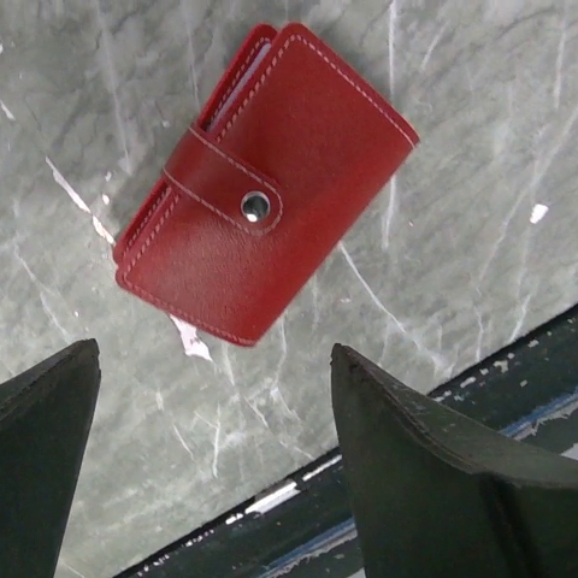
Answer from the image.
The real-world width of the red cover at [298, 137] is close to 7 centimeters.
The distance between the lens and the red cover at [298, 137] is 17 centimeters.
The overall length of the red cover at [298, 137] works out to 10 centimeters.
